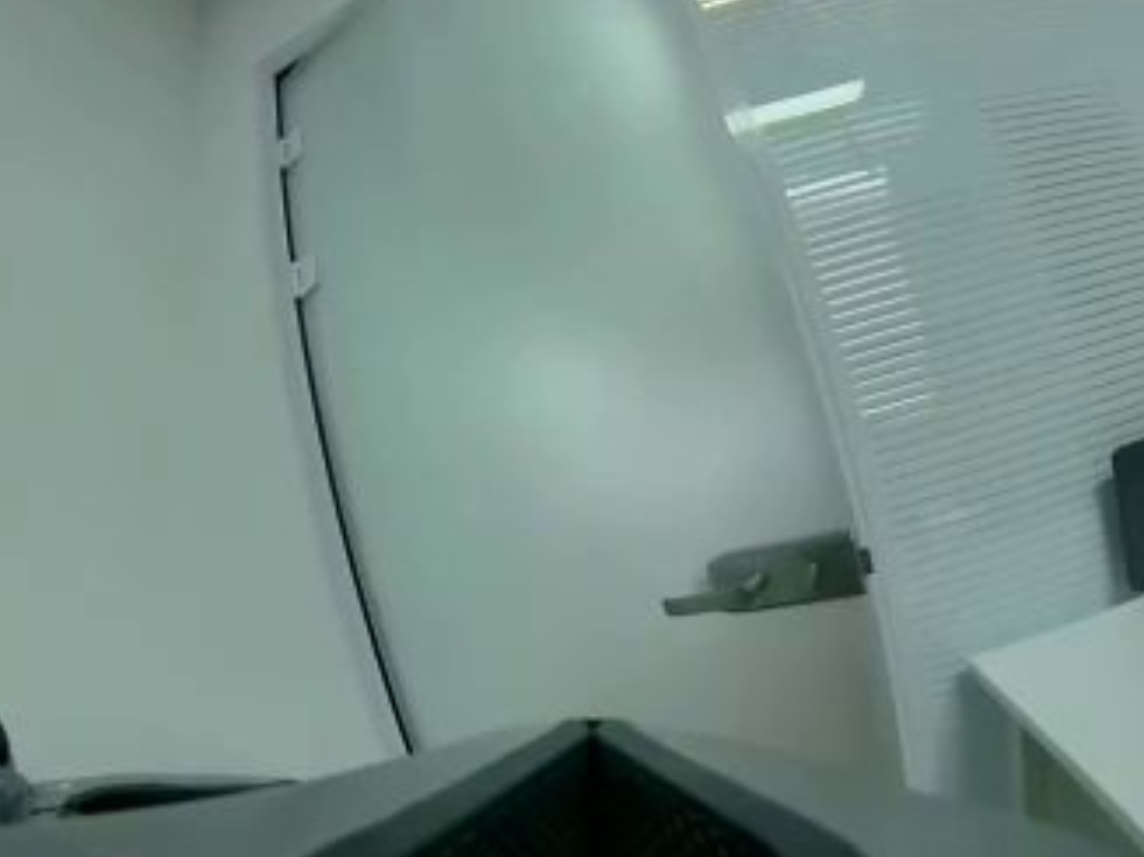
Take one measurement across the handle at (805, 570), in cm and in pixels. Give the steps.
Actual size: about 25.7 cm
Endpoints: (698, 588), (868, 560)
Size in pixels = sqrt((868 - 698)^2 + (588 - 560)^2) = 172 px
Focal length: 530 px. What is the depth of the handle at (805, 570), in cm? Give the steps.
Distance = focal length * actual size / size in pixels = 530 * 25.7 / 172 = 79.2 cm
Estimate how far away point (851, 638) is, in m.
0.73
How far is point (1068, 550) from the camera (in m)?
0.64
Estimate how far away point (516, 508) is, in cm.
86.0
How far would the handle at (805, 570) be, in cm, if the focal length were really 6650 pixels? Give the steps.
Distance = focal length * actual size / size in pixels = 6650 * 25.7 / 172 = 993.6 cm
